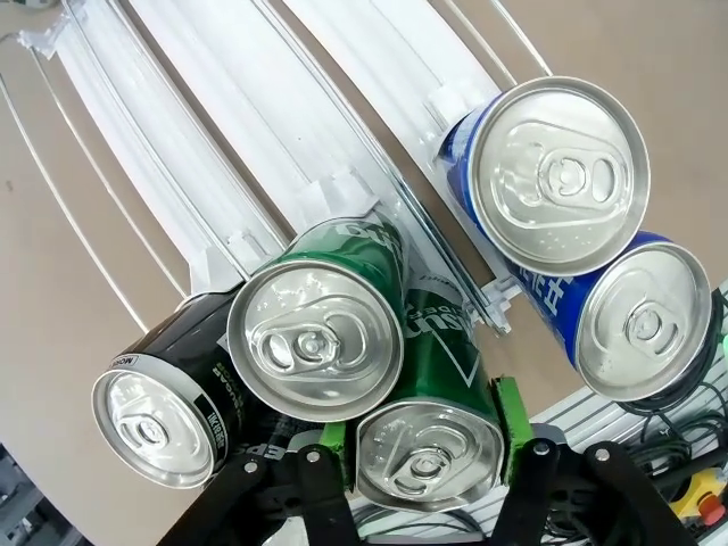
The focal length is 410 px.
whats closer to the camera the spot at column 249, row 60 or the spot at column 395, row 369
the spot at column 395, row 369

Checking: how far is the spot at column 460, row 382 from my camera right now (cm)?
11.8cm

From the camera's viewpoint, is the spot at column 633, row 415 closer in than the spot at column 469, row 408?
no

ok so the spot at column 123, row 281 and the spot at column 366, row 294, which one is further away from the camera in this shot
the spot at column 123, row 281

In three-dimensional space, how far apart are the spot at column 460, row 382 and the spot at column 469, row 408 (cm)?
1.1cm

